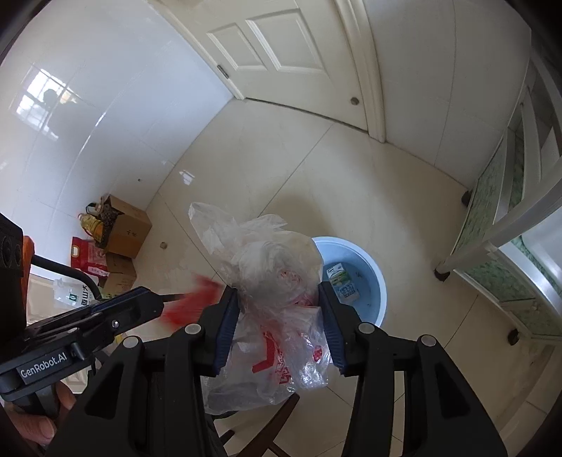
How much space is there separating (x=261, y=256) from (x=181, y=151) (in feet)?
4.335

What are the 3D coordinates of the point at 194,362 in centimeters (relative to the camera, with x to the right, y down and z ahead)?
(-2.8, 4.5, 6.0)

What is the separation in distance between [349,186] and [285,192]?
0.775 ft

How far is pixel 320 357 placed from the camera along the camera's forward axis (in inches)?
4.14

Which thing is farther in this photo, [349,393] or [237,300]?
[349,393]

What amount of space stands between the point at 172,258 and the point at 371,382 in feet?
3.428

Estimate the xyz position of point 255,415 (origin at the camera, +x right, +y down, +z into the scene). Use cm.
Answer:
(-7.2, 65.9, 56.6)

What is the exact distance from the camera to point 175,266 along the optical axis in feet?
3.037

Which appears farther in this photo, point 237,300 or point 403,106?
point 403,106

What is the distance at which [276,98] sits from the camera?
3.049 ft

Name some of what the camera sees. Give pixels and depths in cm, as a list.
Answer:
- plastic bag [270,281]: 10.3 cm

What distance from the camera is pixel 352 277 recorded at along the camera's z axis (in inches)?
21.40

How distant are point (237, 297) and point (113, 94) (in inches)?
47.42

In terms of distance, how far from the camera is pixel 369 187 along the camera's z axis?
0.665m

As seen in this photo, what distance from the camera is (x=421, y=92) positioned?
14.63 inches

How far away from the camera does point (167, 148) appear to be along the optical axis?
110.5cm

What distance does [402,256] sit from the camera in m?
0.562

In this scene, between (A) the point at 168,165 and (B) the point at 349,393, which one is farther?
(A) the point at 168,165
